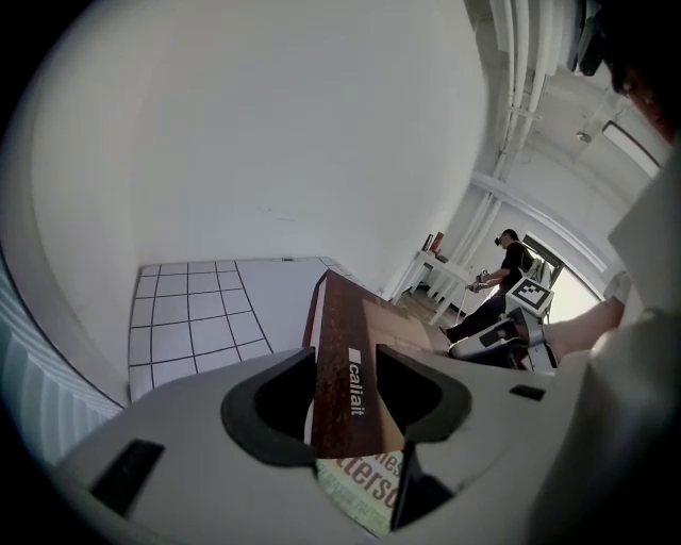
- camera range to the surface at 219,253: 35.4 cm.
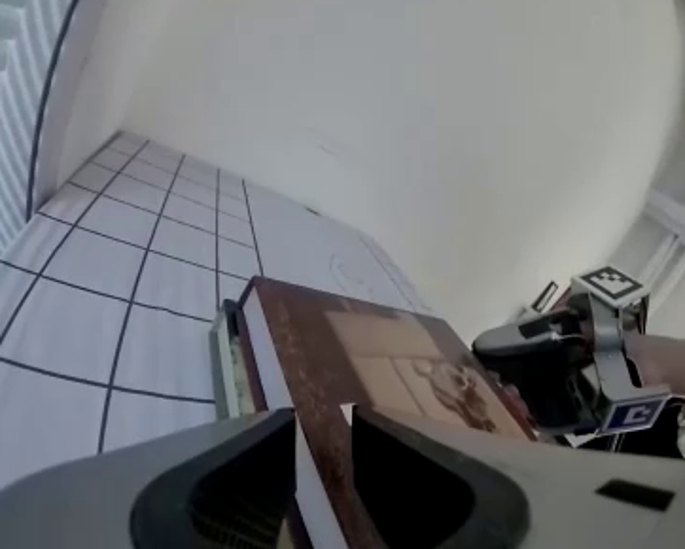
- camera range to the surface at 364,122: 55.2 cm.
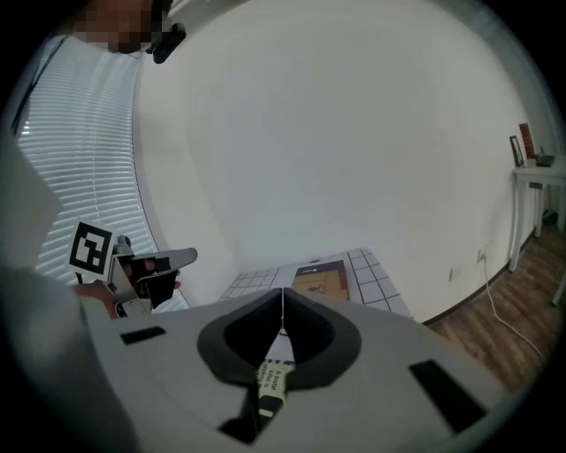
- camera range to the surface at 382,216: 43.1 cm.
